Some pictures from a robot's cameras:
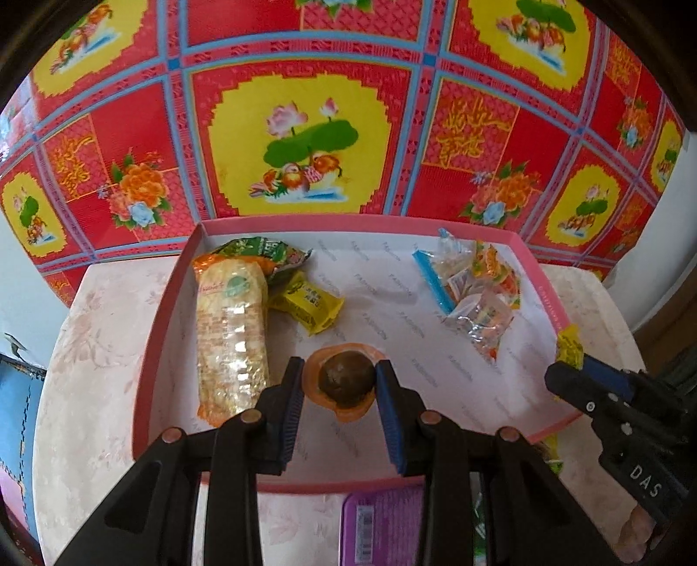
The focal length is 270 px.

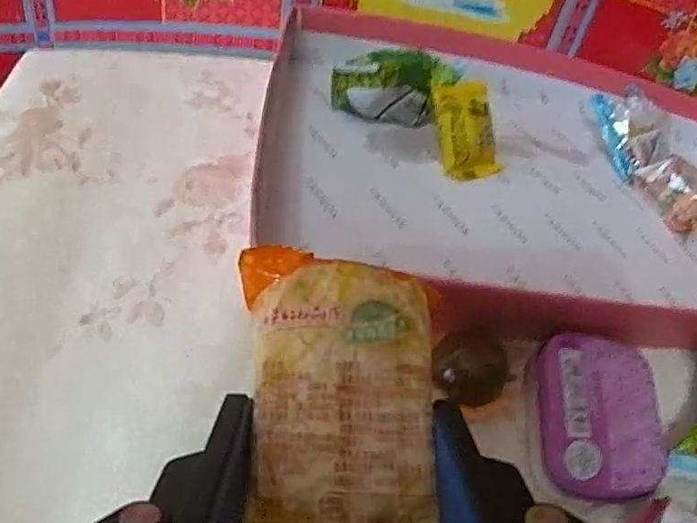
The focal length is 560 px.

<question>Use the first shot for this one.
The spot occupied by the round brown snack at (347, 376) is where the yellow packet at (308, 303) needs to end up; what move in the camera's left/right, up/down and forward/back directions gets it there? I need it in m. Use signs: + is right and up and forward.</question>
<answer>[0.021, -0.030, -0.047]</answer>
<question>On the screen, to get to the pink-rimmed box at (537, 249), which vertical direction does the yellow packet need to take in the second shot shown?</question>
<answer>down</answer>
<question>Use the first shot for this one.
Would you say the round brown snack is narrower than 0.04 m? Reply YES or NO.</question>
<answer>YES</answer>
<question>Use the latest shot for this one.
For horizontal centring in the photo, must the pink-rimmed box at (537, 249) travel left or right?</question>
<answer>left</answer>
